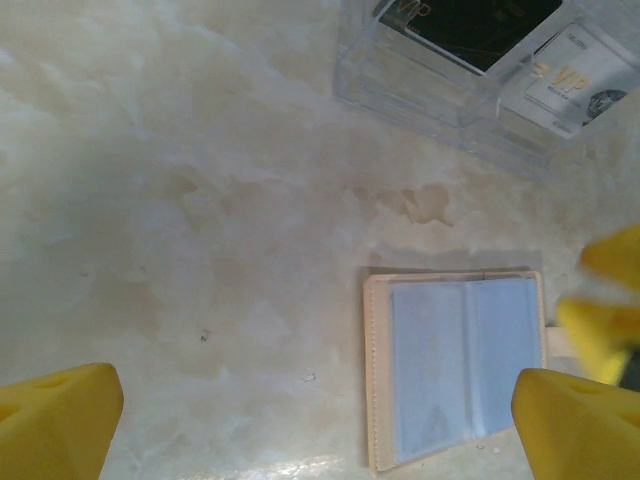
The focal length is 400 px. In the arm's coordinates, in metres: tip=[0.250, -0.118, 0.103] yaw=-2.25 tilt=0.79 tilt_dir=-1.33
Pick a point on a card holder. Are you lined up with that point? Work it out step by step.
Card holder: at (454, 371)
Where the gripper would land if lowered straight down: (206, 347)
Error right in the picture ≈ 0.150 m
Error up in the picture ≈ -0.022 m
Picture right, in the arm's axes = (cos(yaw), sin(yaw)) = (cos(-2.25), sin(-2.25)) = (-0.628, -0.778)
Picture up, in the arm's axes = (-sin(yaw), cos(yaw)) = (0.778, -0.628)
Move = error right × picture right + error up × picture up = 0.150 × (-0.628, -0.778) + (-0.022) × (0.778, -0.628) = (-0.111, -0.103) m
New position = tip + move = (0.250, -0.118) + (-0.111, -0.103) = (0.139, -0.221) m
Distance to move = √((-0.111)² + (-0.103)²) = 0.151 m
Lined up (within 0.02 m)? 0.151 ≥ 0.02, so no
